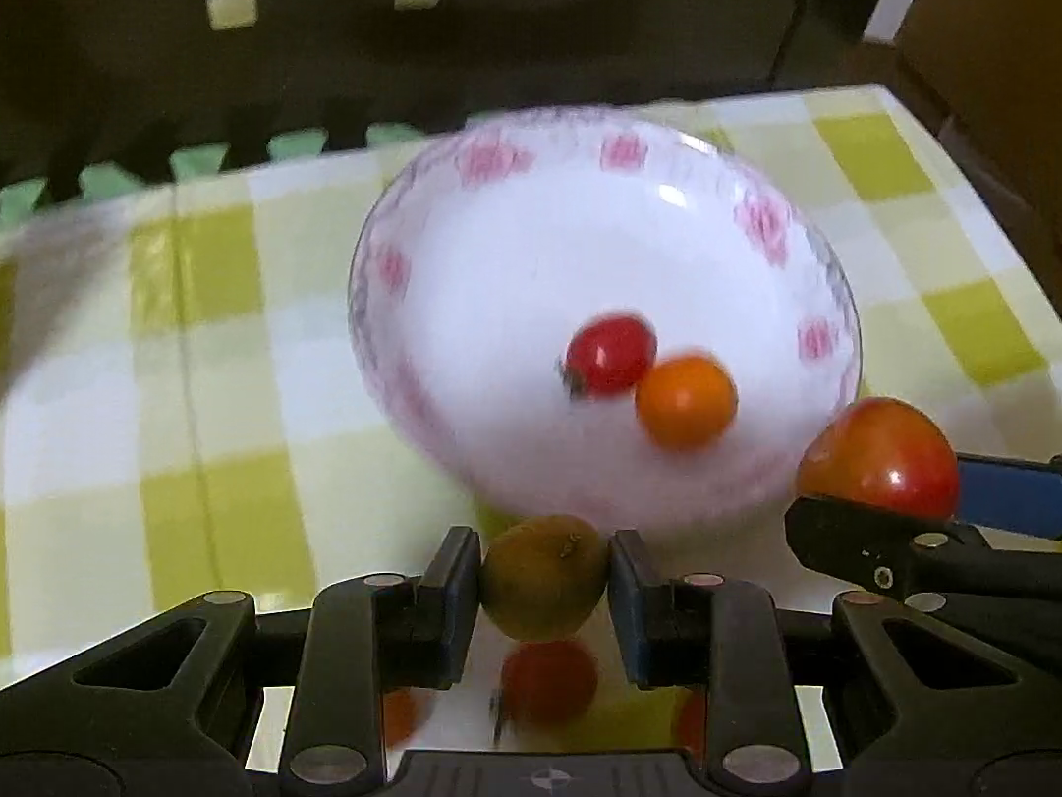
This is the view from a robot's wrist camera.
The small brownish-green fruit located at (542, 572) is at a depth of 13.8 cm.
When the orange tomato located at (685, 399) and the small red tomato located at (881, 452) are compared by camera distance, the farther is the orange tomato.
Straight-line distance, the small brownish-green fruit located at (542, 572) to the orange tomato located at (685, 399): 10.9 cm.
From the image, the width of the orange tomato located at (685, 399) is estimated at 3.3 cm.
